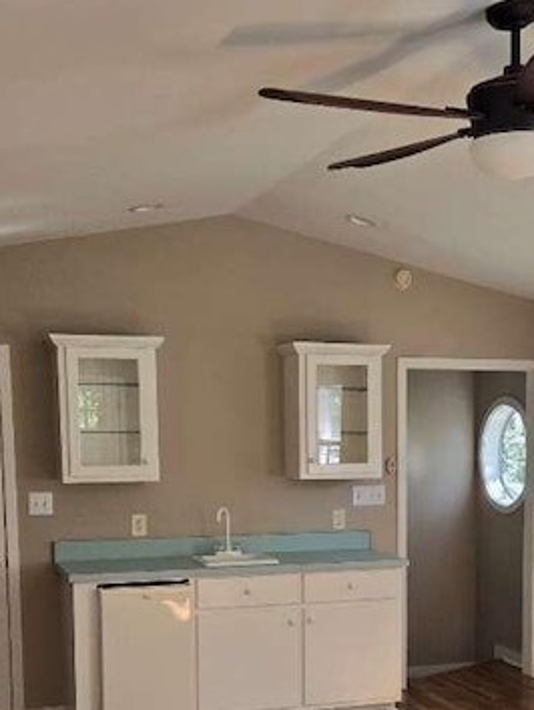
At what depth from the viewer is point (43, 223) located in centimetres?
551

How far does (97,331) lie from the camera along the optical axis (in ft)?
20.2

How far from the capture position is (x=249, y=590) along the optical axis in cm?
567

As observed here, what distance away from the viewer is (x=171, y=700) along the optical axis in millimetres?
5437

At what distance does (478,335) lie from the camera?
22.3ft

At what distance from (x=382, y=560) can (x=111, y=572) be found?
1.48 meters

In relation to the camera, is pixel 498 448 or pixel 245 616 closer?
pixel 245 616

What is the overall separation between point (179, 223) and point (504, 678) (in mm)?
3440

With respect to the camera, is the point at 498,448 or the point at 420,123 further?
the point at 498,448

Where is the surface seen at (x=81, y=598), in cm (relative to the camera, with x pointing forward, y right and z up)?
(539, -92, -121)

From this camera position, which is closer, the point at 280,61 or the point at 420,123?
the point at 280,61

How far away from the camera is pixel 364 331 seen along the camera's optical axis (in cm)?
661

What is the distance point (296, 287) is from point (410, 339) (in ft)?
2.53

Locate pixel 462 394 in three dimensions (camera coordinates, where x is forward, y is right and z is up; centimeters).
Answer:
(806, 144, -29)

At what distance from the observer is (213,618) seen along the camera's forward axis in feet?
18.4

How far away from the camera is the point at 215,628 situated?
5.61m

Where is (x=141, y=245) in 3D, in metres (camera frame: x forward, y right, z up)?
(6.28, -0.67, 0.57)

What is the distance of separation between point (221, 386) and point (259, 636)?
147cm

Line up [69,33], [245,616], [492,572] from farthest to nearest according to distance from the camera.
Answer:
[492,572] → [245,616] → [69,33]

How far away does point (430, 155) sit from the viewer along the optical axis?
4600mm

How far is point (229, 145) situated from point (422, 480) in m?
4.12

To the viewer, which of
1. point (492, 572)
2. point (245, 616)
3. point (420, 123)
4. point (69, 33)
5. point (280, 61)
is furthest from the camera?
point (492, 572)

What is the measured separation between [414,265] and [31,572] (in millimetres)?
2857
